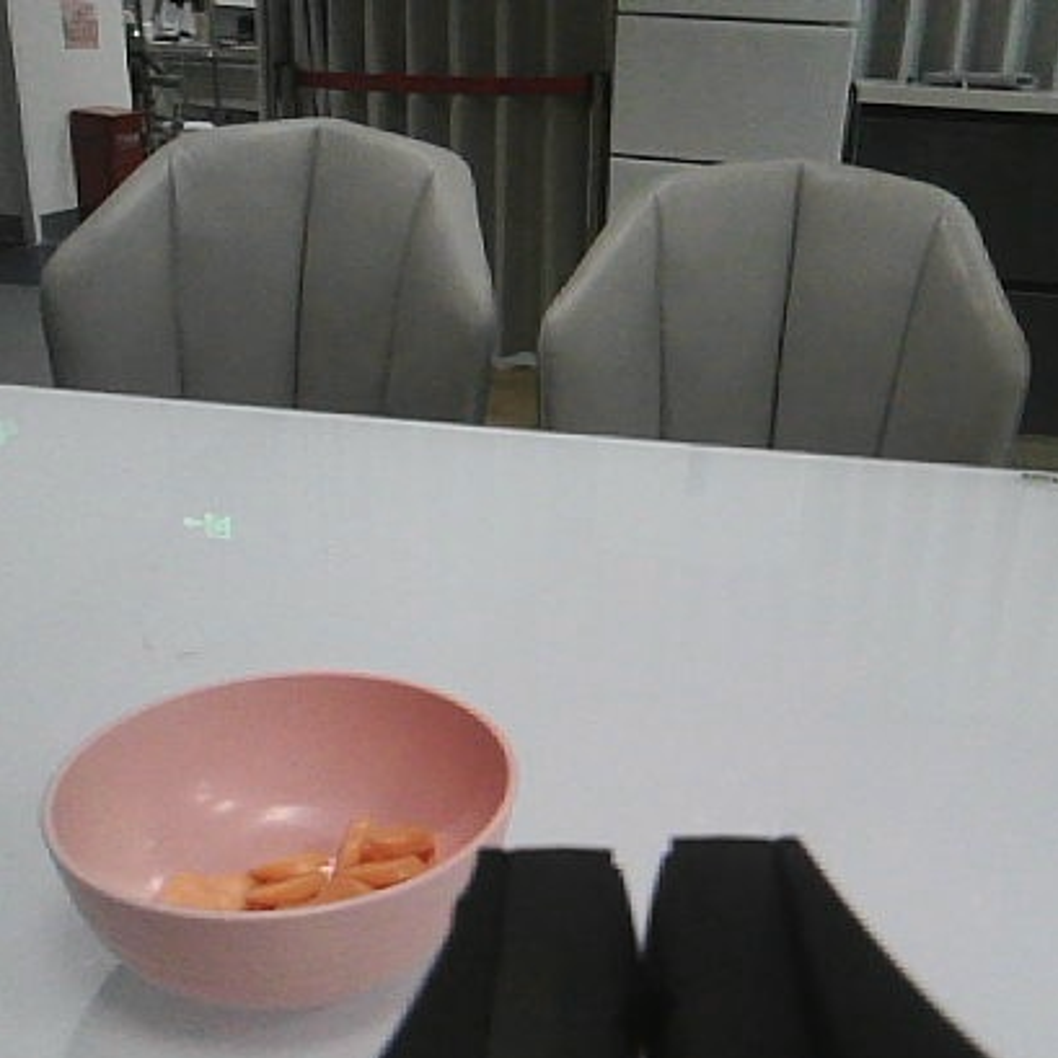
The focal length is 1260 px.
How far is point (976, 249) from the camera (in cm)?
125.4
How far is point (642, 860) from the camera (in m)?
0.454
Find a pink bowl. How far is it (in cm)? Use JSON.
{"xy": [241, 774], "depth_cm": 42.6}
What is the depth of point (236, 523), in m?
0.730
